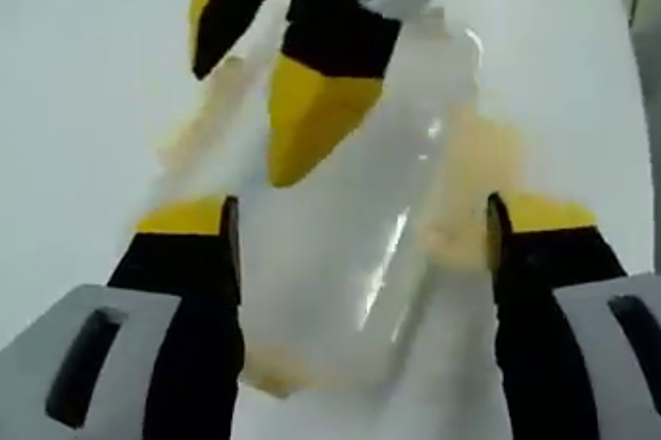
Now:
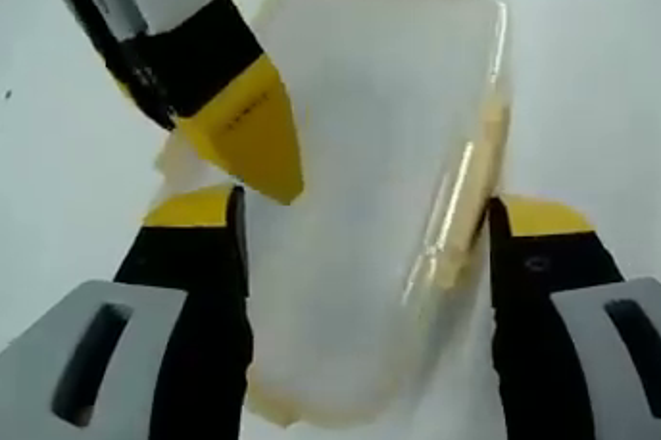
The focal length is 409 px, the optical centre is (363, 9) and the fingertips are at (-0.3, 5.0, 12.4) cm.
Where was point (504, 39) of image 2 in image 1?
[479, 75]
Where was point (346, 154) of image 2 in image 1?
[335, 158]
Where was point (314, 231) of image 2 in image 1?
[304, 221]
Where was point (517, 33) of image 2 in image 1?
[488, 72]
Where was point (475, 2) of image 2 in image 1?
[455, 42]
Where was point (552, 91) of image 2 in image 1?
[517, 123]
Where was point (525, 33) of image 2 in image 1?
[495, 73]
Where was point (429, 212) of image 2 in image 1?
[409, 214]
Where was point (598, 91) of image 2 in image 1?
[556, 127]
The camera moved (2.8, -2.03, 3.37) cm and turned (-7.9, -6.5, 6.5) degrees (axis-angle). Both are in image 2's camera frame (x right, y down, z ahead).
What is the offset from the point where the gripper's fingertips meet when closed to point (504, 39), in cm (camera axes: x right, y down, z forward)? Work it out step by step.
In image 1: (479, 75)
Lens distortion: small
With the camera's turn undone = (479, 75) rotated by (7.9, 6.5, -6.5) degrees = (533, 3)
Parallax in y = 3 - 39 = -36 px
Pixels from centre = 3 - 9 = -6 px
Depth = (focal length * move down - pixels from centre * move ahead) / parallax = (409 * (-2.03) - (-6) * 3.37) / (-36) = (-830.27 - (-20.22)) / (-36) = -810.05 / (-36) = 22.5 cm
Right of the camera ~ 8.1 cm
Down from the camera ~ 1.7 cm
From the fingertips = (right, down, depth) - fingertips = (8.1, 1.7, 22.5) - (-0.3, 5.0, 12.4) = (8.4, -3.3, 10.1) cm
Between the fingers? no
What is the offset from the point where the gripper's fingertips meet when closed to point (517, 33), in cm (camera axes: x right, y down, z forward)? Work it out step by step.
In image 1: (488, 72)
Lens distortion: small
With the camera's turn undone = (488, 72) rotated by (7.9, 6.5, -6.5) degrees = (543, -1)
Parallax in y = -1 - 33 = -34 px
Pixels from centre = -1 - 9 = -10 px
Depth = (focal length * move down - pixels from centre * move ahead) / parallax = (409 * (-2.03) - (-10) * 3.37) / (-34) = (-830.27 - (-33.7)) / (-34) = -796.57 / (-34) = 23.4 cm
Right of the camera ~ 9.3 cm
Down from the camera ~ 1.4 cm
From the fingertips = (right, down, depth) - fingertips = (9.3, 1.4, 23.4) - (-0.3, 5.0, 12.4) = (9.6, -3.6, 11.0) cm
Between the fingers? no
